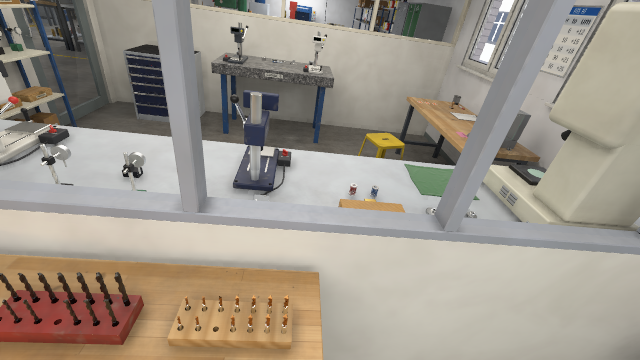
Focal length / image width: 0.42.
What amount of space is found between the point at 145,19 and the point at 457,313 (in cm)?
451.8

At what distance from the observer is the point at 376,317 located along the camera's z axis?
1.133 metres

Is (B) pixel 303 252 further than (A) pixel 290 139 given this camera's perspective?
No

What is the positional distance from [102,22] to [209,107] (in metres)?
1.575

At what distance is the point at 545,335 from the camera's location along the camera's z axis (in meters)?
1.264

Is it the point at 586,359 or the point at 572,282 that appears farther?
the point at 586,359

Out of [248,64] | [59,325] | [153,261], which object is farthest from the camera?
[248,64]

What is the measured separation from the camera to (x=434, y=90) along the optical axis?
13.961 feet

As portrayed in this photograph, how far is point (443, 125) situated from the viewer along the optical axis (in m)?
2.746

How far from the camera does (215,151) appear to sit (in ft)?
4.792

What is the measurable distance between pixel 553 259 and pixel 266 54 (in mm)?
3844

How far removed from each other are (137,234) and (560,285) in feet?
4.896

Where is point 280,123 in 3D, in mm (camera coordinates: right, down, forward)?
(-591, -846, 4252)

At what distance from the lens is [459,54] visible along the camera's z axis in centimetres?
382.3

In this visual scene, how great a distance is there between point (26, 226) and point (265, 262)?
2.259 ft

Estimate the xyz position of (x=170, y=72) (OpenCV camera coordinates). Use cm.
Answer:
(-32.1, -23.1, 61.0)

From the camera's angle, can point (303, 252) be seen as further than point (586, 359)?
No

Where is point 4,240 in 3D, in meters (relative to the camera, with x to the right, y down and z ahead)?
(-0.933, 0.179, 0.840)

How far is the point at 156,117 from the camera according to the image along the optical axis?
371.1cm

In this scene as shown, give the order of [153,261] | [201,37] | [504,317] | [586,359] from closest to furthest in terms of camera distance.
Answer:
[153,261] < [504,317] < [586,359] < [201,37]

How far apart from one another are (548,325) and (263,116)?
4.939 ft

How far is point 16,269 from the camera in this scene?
2.511 feet

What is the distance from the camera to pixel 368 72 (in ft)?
13.370
